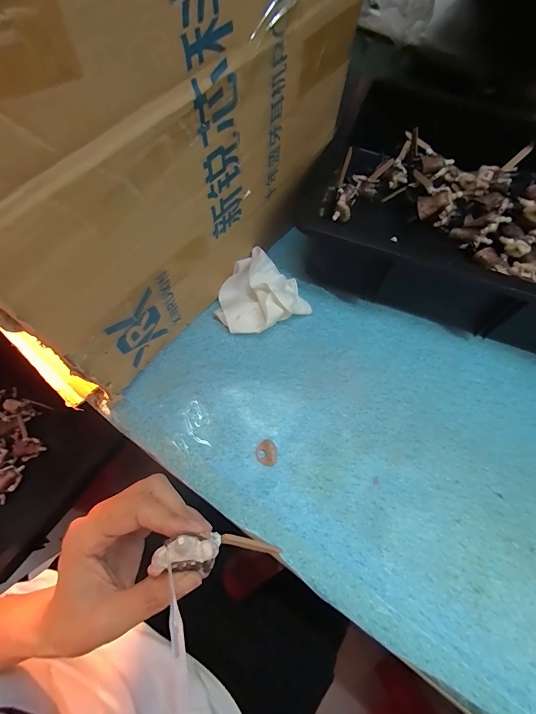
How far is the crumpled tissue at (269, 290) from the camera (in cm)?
39.0
